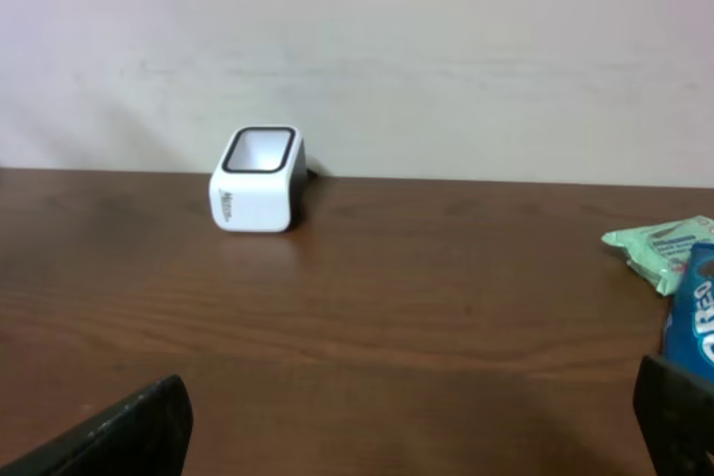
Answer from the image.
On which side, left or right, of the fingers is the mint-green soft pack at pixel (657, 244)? right
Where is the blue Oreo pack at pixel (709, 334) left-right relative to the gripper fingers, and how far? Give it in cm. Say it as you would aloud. right twenty-one centimetres
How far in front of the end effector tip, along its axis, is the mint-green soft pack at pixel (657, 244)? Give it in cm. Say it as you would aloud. thirty centimetres
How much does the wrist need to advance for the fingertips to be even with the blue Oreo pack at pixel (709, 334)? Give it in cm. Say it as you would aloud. eighteen centimetres
